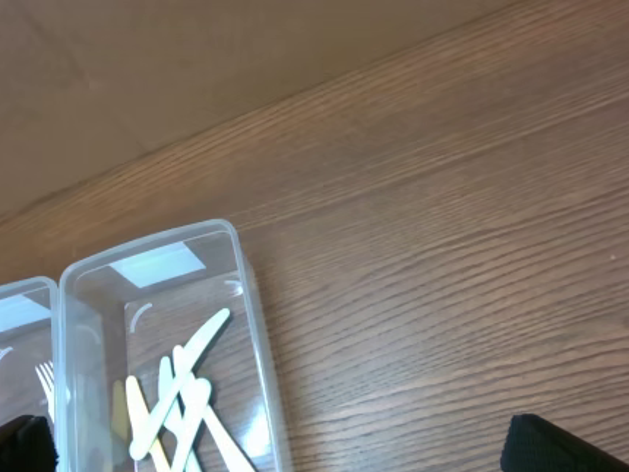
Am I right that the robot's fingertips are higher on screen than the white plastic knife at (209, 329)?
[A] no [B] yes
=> A
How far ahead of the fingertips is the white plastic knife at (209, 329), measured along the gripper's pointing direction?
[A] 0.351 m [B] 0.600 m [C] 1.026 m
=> A
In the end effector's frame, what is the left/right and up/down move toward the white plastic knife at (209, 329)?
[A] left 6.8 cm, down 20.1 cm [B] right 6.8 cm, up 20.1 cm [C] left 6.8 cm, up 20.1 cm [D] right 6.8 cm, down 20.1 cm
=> A
